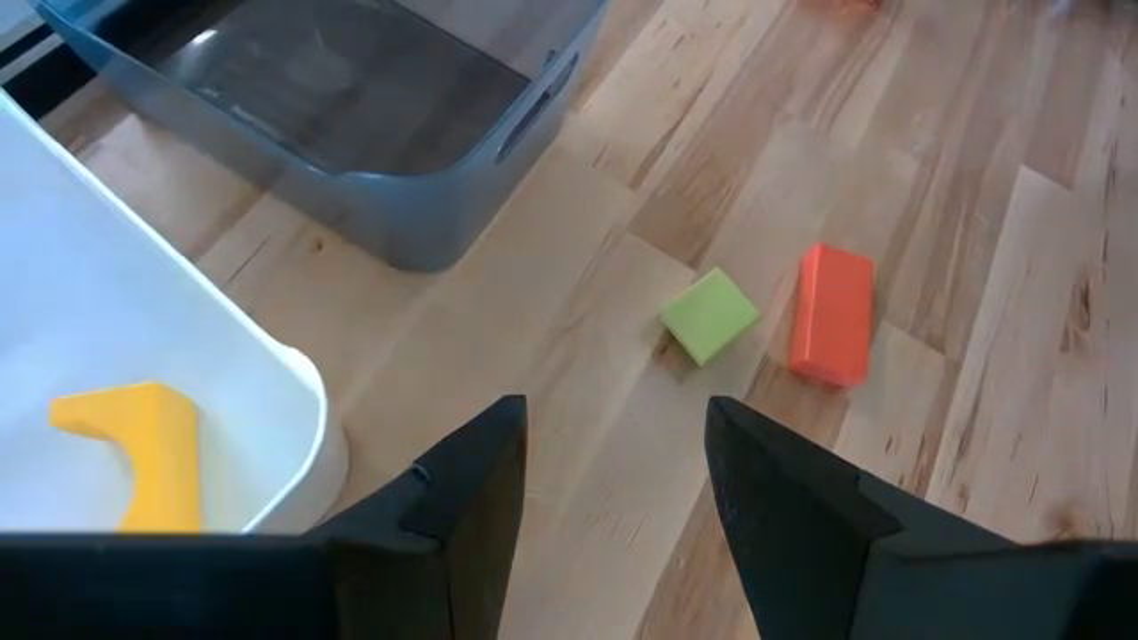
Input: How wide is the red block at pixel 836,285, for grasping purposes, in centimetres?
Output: Probably around 3.2 centimetres.
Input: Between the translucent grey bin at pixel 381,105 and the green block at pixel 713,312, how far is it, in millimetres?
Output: Somewhere around 185 millimetres.
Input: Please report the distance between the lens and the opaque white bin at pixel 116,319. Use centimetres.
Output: It's about 21.9 centimetres away.
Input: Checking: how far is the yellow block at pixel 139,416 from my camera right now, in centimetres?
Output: Roughly 18.7 centimetres.
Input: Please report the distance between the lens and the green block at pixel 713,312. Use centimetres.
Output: Somewhere near 24.5 centimetres.
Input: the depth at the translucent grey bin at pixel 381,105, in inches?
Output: Maybe 10.9 inches.
